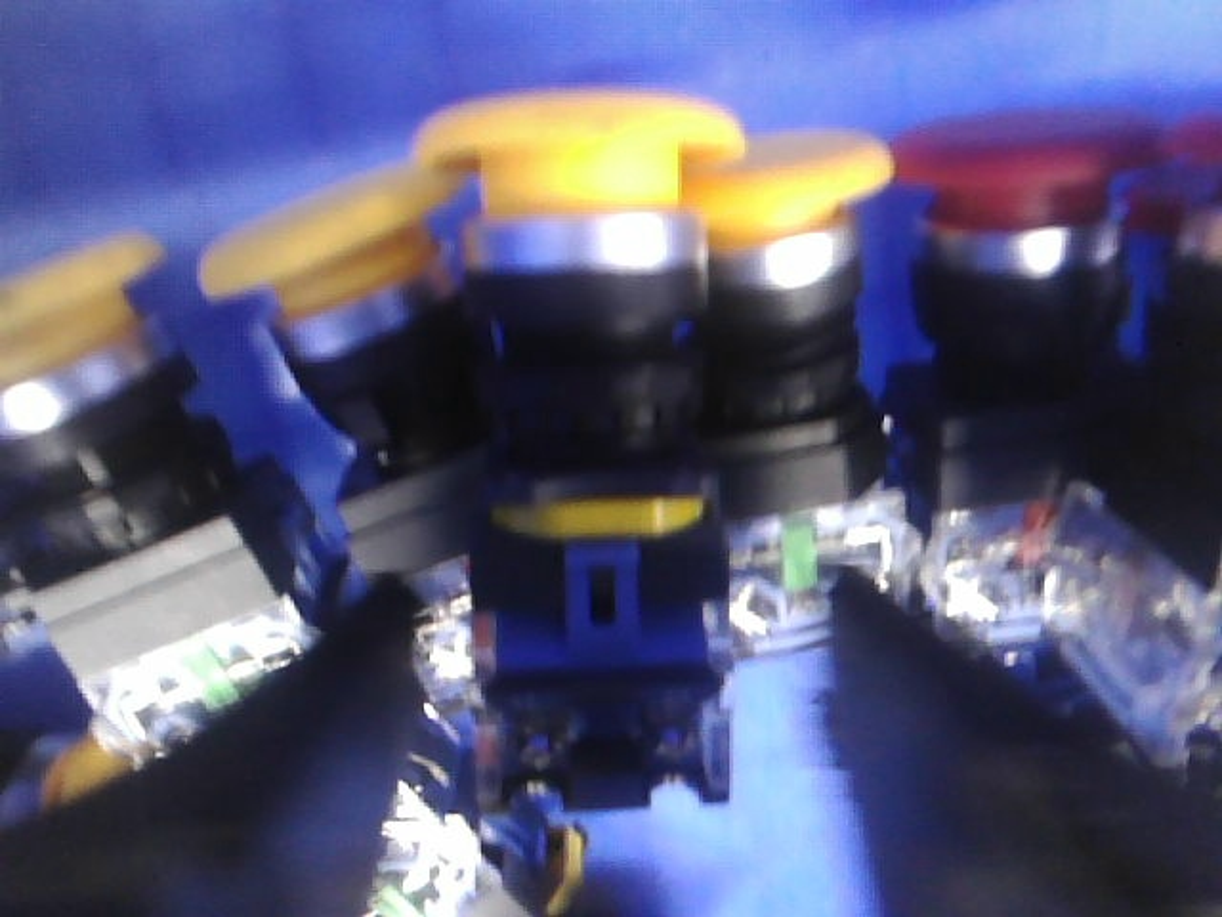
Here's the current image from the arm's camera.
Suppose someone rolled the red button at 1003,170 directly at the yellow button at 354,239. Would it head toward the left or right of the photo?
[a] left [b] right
a
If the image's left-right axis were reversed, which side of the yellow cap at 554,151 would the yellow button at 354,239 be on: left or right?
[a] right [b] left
a
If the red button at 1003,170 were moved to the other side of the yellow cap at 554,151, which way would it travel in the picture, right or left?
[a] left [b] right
a
